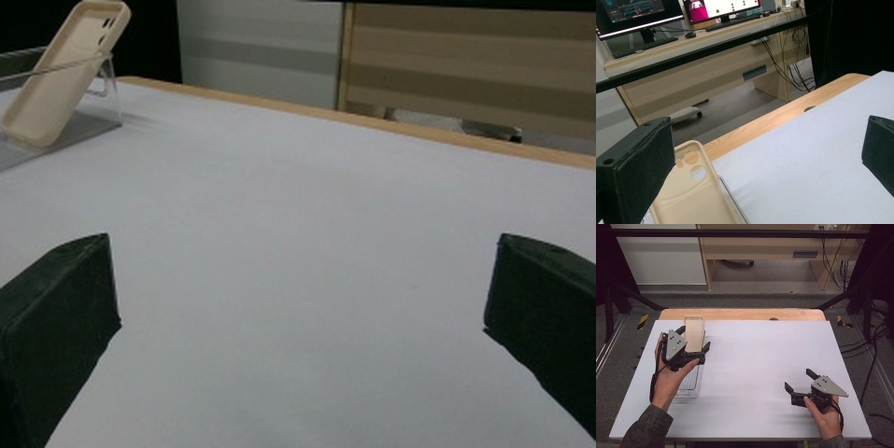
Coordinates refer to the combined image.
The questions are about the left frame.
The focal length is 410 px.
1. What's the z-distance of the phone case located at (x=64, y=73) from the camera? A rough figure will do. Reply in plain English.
Somewhere near 358 millimetres.
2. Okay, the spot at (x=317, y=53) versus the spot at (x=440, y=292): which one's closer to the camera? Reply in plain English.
The spot at (x=440, y=292) is closer to the camera.
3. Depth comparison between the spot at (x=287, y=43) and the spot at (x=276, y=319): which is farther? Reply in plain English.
It would be the spot at (x=287, y=43).
